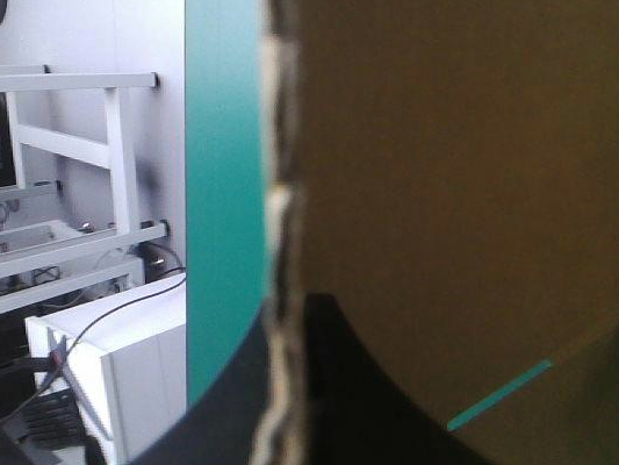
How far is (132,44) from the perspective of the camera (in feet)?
7.104

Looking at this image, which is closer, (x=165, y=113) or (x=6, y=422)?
(x=6, y=422)

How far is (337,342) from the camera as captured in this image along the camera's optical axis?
0.096 m

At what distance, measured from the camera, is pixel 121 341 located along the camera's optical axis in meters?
1.475

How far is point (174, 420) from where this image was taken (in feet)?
5.121

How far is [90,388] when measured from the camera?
58.08 inches

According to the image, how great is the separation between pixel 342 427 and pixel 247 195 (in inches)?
18.22

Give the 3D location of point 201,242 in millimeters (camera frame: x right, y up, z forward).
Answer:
(-113, -10, 598)

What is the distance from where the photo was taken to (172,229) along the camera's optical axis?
7.375 feet

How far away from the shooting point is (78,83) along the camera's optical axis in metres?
1.901

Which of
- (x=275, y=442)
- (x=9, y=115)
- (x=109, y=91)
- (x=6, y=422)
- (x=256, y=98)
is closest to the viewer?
(x=275, y=442)

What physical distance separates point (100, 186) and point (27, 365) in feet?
3.920

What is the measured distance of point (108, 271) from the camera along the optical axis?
222.7 cm

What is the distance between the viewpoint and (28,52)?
9.244ft

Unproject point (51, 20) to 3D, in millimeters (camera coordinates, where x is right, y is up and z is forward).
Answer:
(-1192, 982, 2582)

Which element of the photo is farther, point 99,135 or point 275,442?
point 99,135

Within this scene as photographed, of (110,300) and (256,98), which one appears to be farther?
(110,300)

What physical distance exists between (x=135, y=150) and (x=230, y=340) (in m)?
1.890

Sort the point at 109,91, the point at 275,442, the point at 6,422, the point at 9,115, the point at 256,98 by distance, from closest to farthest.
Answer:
1. the point at 275,442
2. the point at 256,98
3. the point at 6,422
4. the point at 109,91
5. the point at 9,115

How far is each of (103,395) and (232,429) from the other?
1483mm

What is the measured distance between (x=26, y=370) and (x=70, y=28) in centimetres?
159.9

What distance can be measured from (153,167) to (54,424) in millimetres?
1013

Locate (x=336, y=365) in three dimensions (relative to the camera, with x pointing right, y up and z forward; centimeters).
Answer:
(0.4, -2.0, 9.0)
